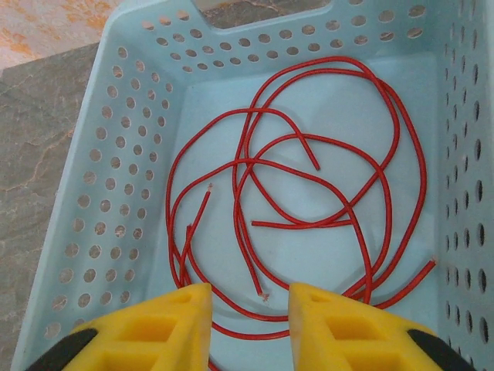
How far forward until the jaws are level with the pale blue perforated plastic basket at x=116, y=154? Reply in plain English.

Close to 0.122 m.

Move the jaws to point at the pale blue perforated plastic basket at x=116, y=154: how far each way? Reply in plain English.

0.091 m left and 0.001 m up should do it.

